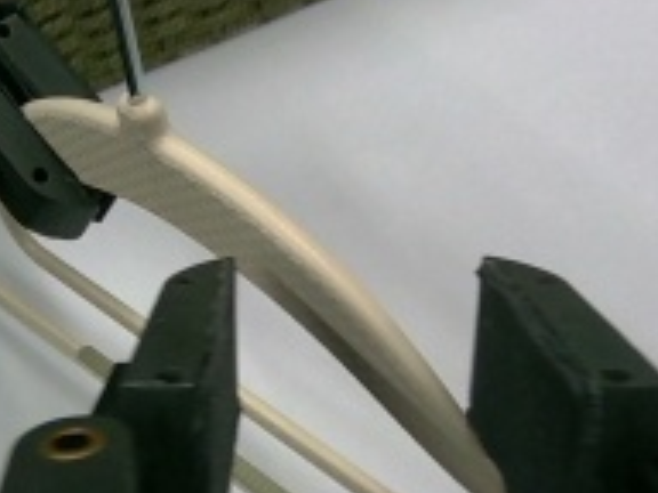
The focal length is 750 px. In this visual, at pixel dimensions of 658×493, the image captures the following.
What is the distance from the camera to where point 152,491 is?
2.85 inches

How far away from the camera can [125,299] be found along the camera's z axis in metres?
0.272

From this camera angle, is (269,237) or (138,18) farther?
(138,18)

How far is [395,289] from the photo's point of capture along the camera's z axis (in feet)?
0.860

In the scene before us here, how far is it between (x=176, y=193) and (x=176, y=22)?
10.26 inches

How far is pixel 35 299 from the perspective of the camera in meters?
0.277

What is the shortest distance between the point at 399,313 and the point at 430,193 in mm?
59

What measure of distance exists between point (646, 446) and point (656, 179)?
0.234 meters

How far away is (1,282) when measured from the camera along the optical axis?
285 millimetres

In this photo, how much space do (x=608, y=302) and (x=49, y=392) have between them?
0.189 meters

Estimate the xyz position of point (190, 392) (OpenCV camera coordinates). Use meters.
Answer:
(-0.014, 0.014, 0.072)

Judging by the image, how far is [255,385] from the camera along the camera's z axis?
0.242 m

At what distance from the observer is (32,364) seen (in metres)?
0.256

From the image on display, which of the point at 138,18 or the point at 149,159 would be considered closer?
the point at 149,159

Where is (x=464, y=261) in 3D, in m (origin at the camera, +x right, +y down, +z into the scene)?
(0.048, 0.006, 0.268)

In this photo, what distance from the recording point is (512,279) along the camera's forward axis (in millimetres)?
96

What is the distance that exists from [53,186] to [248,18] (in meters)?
0.264

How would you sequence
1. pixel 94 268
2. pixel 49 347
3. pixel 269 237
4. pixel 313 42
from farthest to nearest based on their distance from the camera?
pixel 313 42, pixel 94 268, pixel 49 347, pixel 269 237

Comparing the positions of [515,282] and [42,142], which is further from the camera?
[42,142]

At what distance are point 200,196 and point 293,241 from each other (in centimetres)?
1.8

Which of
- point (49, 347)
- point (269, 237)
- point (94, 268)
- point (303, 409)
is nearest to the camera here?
point (269, 237)

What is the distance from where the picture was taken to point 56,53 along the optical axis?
151 mm

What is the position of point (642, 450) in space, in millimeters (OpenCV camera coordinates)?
(31, 20, 74)
